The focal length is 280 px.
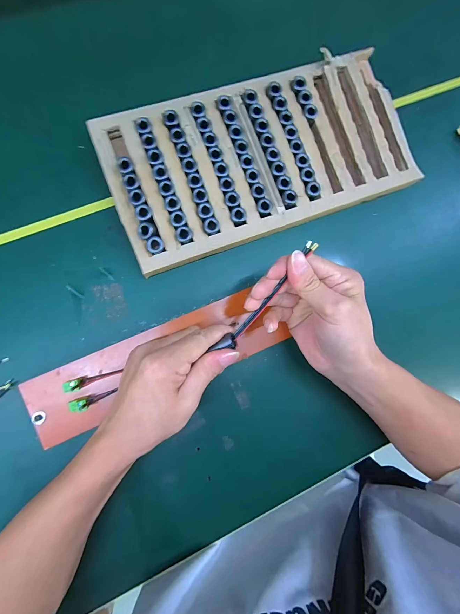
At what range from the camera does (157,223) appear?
0.952 ft

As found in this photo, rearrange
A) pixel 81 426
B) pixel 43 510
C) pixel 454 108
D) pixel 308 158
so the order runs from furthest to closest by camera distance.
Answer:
pixel 454 108 > pixel 308 158 > pixel 81 426 > pixel 43 510

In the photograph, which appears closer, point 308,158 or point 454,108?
point 308,158

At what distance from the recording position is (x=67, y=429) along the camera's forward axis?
276 mm

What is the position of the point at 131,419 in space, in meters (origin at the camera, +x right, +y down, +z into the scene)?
(-0.083, 0.094, 0.228)

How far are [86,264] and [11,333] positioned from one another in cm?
10.4

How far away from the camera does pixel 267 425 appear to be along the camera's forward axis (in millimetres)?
326

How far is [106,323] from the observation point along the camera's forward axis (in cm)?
30.0

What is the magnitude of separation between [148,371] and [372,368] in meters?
0.199

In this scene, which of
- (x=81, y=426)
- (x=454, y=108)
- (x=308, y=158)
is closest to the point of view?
(x=81, y=426)

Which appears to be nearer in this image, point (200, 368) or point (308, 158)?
point (200, 368)

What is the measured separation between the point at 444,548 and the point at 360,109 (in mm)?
456

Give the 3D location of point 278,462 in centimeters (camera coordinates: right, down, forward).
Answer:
(5.7, 18.5, 32.8)

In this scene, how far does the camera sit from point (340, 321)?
9.24 inches

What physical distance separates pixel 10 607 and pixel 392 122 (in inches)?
23.70

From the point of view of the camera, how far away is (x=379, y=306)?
1.475 feet

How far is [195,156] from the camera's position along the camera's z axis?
0.298 metres

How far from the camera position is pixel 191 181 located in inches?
11.69

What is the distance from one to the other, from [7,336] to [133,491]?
20.8 cm

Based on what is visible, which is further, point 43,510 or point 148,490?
point 148,490

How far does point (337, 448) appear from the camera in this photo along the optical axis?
0.341 meters

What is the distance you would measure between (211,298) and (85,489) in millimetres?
208

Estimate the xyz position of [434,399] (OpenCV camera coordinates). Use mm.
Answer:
(208, 95, 286)
